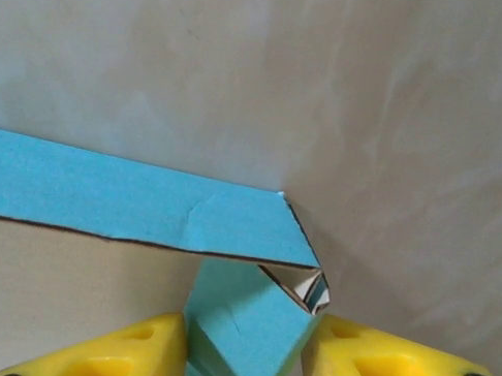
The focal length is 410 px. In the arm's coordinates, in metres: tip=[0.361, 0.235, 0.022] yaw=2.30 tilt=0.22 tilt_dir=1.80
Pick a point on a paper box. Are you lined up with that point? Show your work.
Paper box: at (258, 295)
Where the gripper would land: (244, 332)
Gap right in the picture ~ 0.000 m
Gap up in the picture ~ 0.020 m
Picture right, in the arm's axes = (cos(yaw), sin(yaw)) = (cos(2.30), sin(2.30)) = (-0.666, 0.746)
Picture up, in the arm's axes = (-sin(yaw), cos(yaw)) = (-0.746, -0.666)
Move = gap right * picture right + gap up * picture up = 0.000 * (-0.666, 0.746) + 0.020 * (-0.746, -0.666) = (-0.015, -0.013) m
New position = tip + move = (0.361, 0.235) + (-0.015, -0.013) = (0.346, 0.222) m
Distance to move = sqrt((-0.015)**2 + (-0.013)**2) = 0.01985 m
Lined up (within 0.02 m)? 0.01985 < 0.02, so yes
